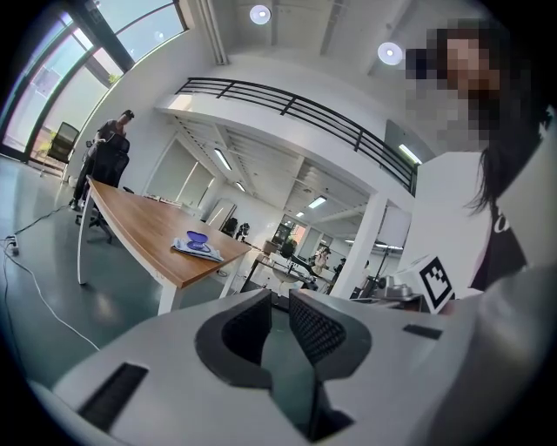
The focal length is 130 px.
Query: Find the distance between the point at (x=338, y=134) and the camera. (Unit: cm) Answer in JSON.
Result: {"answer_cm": 218}
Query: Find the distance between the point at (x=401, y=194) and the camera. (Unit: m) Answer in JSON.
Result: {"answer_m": 1.94}
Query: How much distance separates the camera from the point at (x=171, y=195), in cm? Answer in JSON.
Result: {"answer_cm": 429}
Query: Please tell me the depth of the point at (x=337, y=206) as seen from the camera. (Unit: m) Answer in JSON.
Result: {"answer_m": 4.04}
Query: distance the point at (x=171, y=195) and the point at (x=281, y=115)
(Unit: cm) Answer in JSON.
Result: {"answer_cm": 502}
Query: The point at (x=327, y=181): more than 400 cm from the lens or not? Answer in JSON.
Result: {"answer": false}
